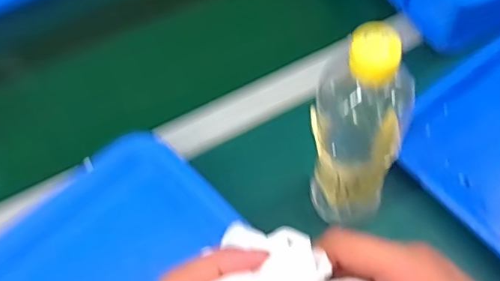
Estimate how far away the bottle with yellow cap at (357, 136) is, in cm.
38.3
